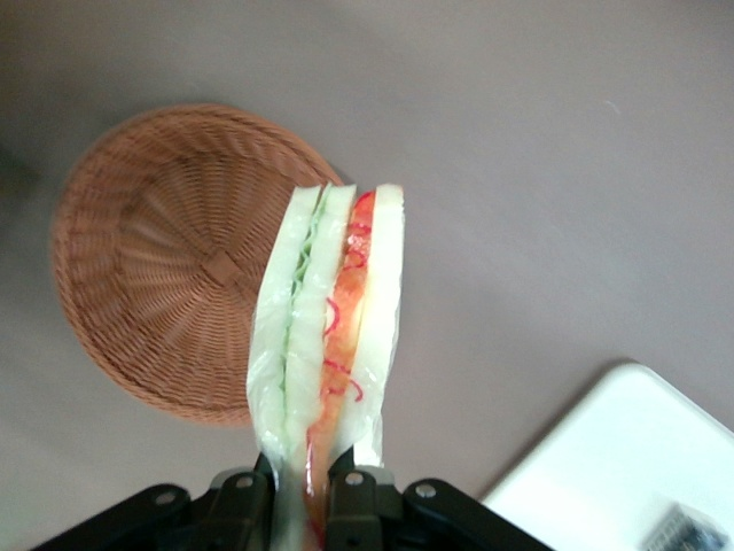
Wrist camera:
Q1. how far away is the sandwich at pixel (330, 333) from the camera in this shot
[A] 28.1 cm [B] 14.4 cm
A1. B

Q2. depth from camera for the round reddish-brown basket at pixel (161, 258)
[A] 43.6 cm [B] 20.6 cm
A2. A

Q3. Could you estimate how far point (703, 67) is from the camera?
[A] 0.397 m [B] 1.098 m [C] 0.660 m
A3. A

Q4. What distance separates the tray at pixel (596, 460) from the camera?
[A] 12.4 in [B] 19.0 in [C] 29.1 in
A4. B

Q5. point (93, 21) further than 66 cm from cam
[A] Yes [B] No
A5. B

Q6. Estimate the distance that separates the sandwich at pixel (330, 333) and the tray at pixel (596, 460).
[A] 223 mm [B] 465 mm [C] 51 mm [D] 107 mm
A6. B

